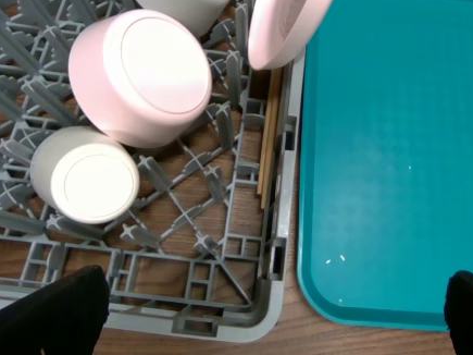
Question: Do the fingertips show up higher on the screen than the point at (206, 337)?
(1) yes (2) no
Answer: 1

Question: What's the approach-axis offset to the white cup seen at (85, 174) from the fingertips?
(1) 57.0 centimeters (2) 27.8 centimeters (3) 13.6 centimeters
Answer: 3

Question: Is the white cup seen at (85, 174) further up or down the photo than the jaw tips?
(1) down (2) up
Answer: 2

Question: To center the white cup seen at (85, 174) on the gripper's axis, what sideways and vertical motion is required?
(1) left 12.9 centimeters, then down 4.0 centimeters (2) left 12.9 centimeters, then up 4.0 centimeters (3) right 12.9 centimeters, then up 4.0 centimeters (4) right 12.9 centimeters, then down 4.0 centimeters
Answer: 1

